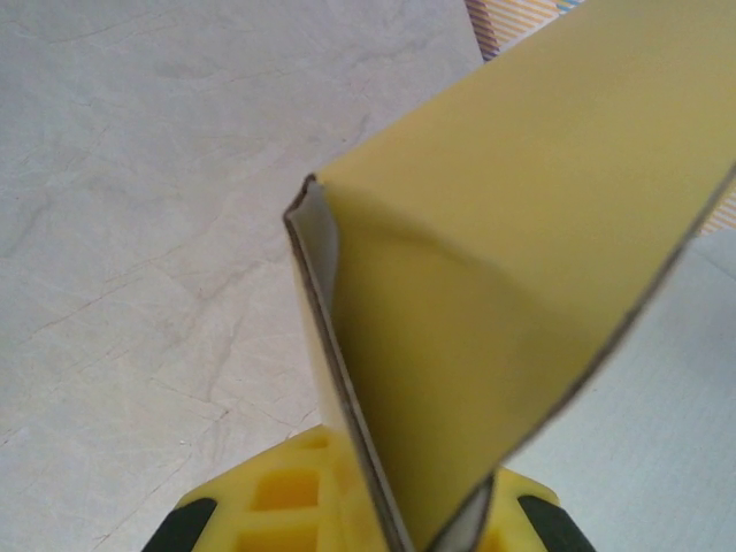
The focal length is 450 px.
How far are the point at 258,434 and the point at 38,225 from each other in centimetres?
19.7

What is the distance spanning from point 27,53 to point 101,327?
0.170 m

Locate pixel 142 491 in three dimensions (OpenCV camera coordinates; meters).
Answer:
(-0.137, 0.134, 0.279)

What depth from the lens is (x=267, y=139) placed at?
367 millimetres

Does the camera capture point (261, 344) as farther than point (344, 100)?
No

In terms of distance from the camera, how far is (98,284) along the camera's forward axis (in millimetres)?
277

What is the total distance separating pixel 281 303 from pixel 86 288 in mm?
134

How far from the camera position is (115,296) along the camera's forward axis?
0.283 metres

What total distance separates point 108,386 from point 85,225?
10.0cm

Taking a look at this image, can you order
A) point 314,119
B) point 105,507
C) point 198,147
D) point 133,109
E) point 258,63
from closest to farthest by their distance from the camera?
point 105,507 < point 133,109 < point 198,147 < point 258,63 < point 314,119

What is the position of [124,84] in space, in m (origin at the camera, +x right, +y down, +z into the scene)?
(-0.159, -0.130, 0.301)

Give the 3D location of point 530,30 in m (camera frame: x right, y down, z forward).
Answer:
(0.229, -0.334, 0.605)

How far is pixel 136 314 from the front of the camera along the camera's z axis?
0.949ft

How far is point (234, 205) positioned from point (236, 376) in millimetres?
127

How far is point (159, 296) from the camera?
0.982 feet

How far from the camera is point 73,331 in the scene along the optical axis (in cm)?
26.6

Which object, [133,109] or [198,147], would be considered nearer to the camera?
[133,109]

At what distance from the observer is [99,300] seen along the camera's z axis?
277 millimetres

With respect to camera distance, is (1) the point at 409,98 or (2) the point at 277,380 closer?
(2) the point at 277,380

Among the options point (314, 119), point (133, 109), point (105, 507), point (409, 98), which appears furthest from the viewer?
point (409, 98)

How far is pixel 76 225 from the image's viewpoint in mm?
274

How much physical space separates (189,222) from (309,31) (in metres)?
0.218

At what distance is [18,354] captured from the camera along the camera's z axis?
0.816 ft
